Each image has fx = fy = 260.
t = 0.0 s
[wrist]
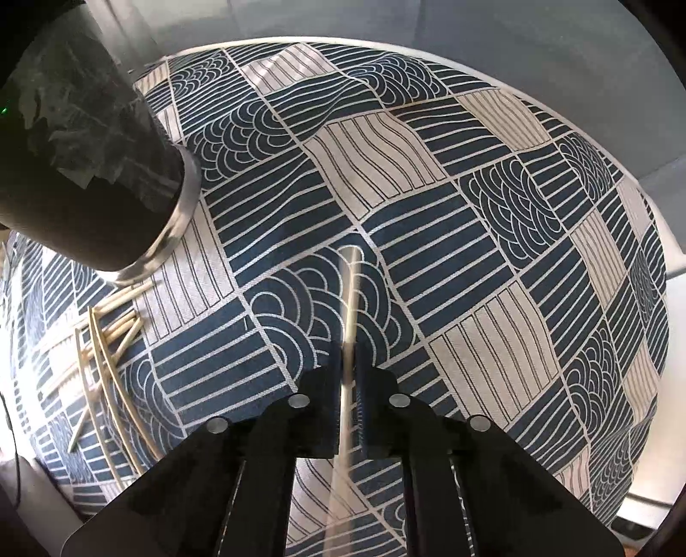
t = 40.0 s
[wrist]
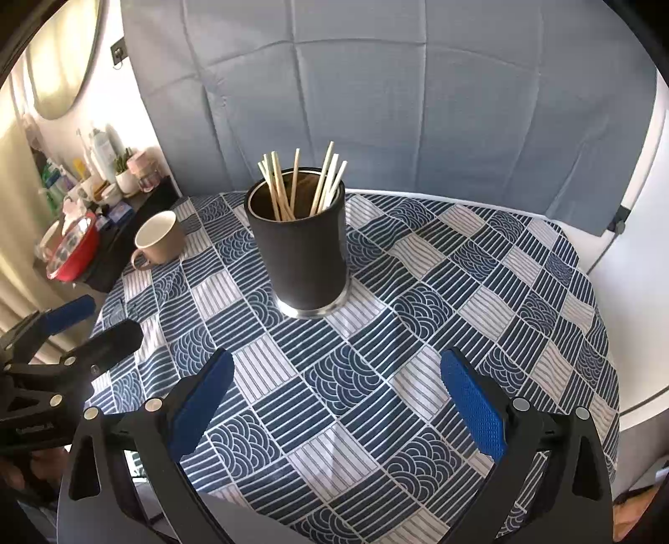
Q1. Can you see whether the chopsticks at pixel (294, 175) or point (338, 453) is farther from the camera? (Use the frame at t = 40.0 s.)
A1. Looks like the chopsticks at pixel (294, 175).

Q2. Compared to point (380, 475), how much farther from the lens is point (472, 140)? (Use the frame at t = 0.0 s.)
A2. Roughly 44mm farther from the camera.

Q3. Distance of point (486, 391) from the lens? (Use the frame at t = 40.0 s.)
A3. Estimated at 75mm.

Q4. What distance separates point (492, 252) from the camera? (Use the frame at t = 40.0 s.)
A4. I'd say 403mm.

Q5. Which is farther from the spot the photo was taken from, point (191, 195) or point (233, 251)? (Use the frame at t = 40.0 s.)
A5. That would be point (191, 195).

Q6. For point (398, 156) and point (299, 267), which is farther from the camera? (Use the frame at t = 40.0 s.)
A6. I think point (398, 156).

